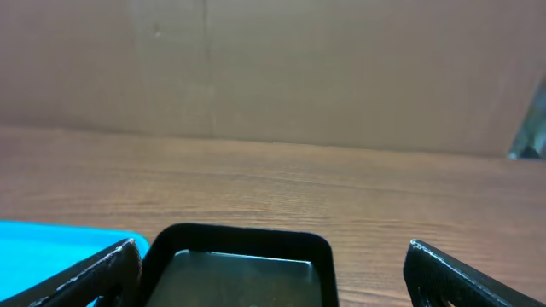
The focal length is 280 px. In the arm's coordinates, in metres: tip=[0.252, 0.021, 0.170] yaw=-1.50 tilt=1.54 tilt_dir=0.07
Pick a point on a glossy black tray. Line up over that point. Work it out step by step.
Glossy black tray: at (239, 243)
Spot straight below the gripper: below the image
Gap right in the image ≈ -0.033 m
Gap up in the image ≈ 0.167 m
Image right, in the arm's axes = (cos(yaw), sin(yaw)) = (cos(-1.50), sin(-1.50)) = (0.071, -0.997)
Image up, in the arm's axes = (-sin(yaw), cos(yaw)) = (0.997, 0.071)
Move = gap right × image right + gap up × image up = -0.033 × (0.071, -0.997) + 0.167 × (0.997, 0.071) = (0.164, 0.045) m
Goal = tip + move = (0.252, 0.021) + (0.164, 0.045) = (0.416, 0.066) m
Distance to move = √(0.164² + 0.045²) = 0.170 m
Already lined up (within 0.02 m)? 0.170 ≥ 0.02, so no
